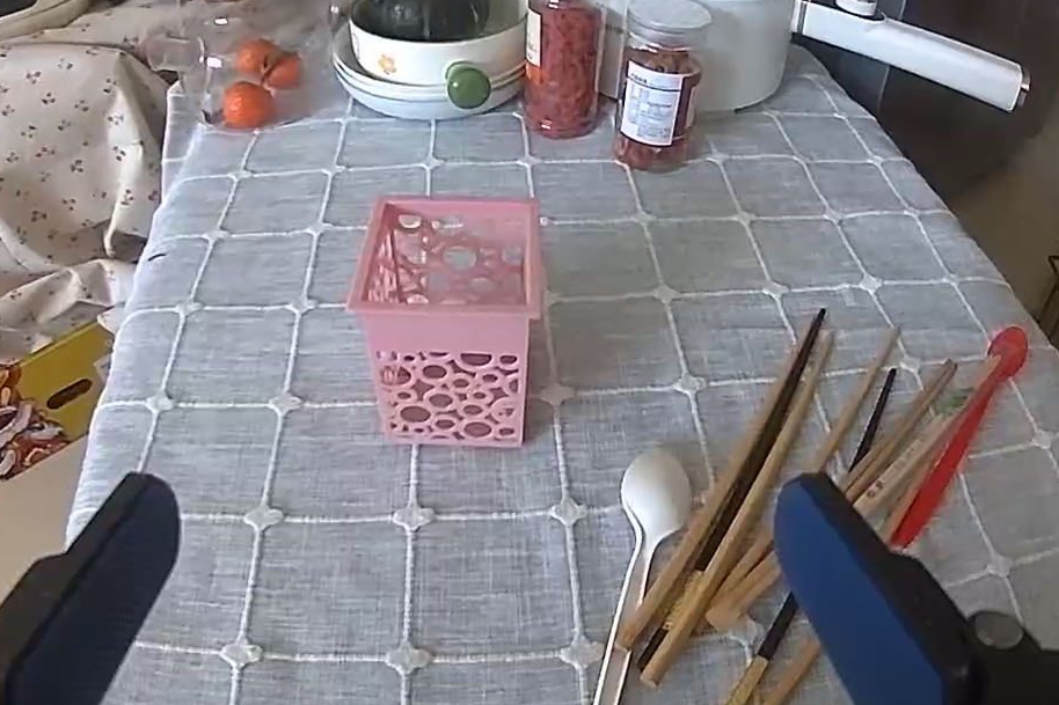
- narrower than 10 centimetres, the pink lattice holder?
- yep
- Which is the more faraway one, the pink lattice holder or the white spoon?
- the pink lattice holder
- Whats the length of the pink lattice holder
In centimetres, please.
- 11.7 centimetres
